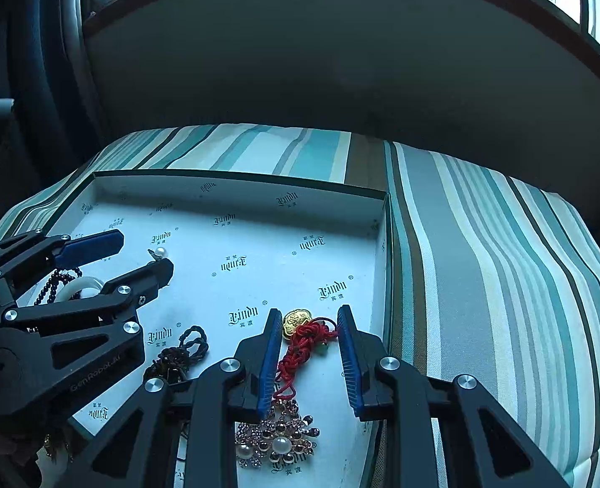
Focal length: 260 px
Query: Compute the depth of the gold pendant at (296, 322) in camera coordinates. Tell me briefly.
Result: Somewhere near 14.7 centimeters.
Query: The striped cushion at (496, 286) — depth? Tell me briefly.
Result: The depth is 16.3 centimeters.
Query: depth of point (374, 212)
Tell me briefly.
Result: I'd say 18.9 centimeters.
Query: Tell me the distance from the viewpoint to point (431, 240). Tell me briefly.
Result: Maybe 20.3 centimeters.
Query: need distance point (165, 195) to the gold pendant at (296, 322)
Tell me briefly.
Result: Around 18.1 centimeters.
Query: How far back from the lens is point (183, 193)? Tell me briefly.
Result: Close to 22.2 centimeters.
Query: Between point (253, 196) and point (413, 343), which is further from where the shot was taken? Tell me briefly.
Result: Looks like point (253, 196).
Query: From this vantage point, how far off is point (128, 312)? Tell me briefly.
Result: It's roughly 9.6 centimeters from the lens.
